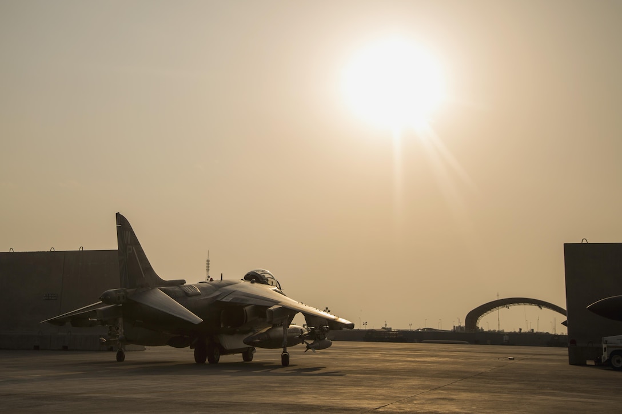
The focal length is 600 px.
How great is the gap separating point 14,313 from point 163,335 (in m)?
21.7

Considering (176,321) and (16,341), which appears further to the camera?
(16,341)

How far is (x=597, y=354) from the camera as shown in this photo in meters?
29.4

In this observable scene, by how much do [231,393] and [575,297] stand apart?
22755mm

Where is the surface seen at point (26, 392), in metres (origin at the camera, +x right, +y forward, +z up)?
(-6.34, 13.43, -4.12)

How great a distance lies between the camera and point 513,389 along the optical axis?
626 inches

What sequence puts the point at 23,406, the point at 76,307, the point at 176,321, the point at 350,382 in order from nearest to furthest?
the point at 23,406 → the point at 350,382 → the point at 176,321 → the point at 76,307

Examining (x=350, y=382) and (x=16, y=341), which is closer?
(x=350, y=382)

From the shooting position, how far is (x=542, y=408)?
12.1 metres

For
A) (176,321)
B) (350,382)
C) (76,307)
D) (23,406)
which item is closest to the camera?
(23,406)

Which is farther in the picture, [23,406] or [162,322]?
[162,322]

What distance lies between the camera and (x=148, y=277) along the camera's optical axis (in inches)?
940

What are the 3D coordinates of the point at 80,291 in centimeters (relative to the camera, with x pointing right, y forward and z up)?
(-1502, 3941, -552)

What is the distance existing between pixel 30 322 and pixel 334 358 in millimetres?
21939

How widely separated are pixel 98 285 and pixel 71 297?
216 cm

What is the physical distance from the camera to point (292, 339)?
27.9 meters

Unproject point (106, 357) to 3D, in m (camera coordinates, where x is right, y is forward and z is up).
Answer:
(-10.57, 31.14, -7.75)

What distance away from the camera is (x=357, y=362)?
27453mm

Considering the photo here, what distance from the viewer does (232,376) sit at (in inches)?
749

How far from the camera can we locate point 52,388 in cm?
1429

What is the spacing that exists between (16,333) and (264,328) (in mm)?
21337

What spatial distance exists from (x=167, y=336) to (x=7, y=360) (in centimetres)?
734

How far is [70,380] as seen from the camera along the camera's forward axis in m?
16.8
